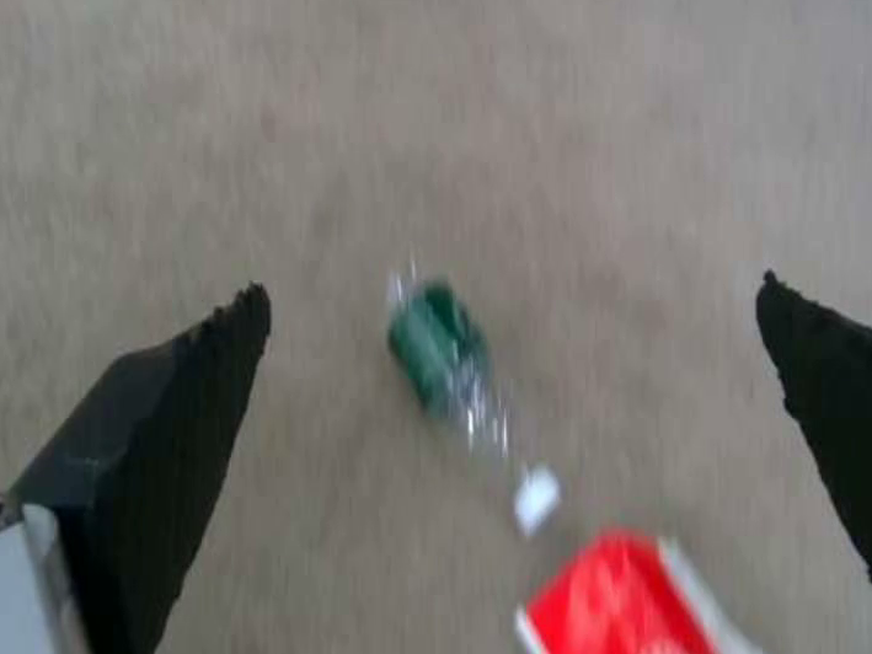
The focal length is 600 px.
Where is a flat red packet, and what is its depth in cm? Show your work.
Position in the image: (634, 636)
Opposite edges: (515, 615), (725, 615)
Span in the image = 725 − 515 = 210 px
Real span ≈ 12.5 cm
Distance from the camera = focal length × real span ÷ span in the image = 600 × 12.5 ÷ 210 = 35.7 cm
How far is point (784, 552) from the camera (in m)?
0.441
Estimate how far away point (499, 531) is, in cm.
42.5
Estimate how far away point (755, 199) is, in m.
0.634
